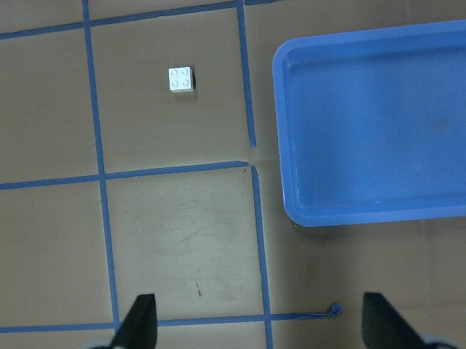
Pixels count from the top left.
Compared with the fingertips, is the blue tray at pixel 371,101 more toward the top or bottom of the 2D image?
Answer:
Top
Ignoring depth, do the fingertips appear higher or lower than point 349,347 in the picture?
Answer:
Higher
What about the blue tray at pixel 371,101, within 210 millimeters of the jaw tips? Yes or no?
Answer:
No
